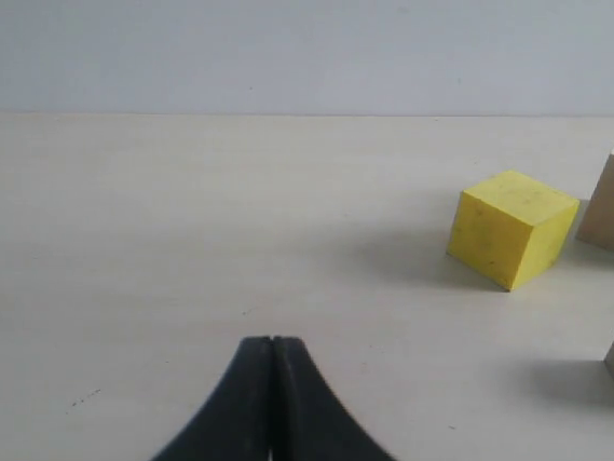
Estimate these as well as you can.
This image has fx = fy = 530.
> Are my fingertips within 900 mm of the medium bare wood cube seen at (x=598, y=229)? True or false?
True.
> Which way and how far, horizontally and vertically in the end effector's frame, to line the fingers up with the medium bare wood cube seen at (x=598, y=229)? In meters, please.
0.266 m to the right, 0.078 m down.
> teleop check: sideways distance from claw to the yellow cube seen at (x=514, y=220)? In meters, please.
0.168 m to the right.
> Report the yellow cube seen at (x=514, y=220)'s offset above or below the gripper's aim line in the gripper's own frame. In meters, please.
0.050 m down.
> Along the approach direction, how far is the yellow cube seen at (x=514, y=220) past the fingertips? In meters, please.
Approx. 0.252 m.
